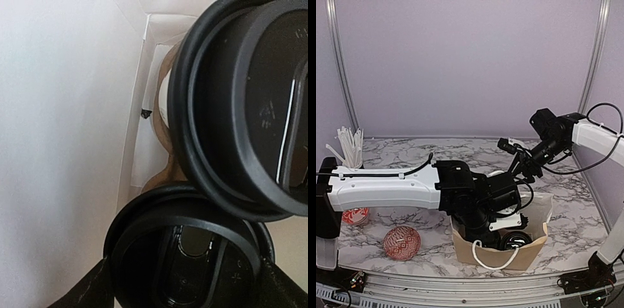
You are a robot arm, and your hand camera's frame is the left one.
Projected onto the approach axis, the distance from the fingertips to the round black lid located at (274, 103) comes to 17 mm.
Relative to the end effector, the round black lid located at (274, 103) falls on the right.
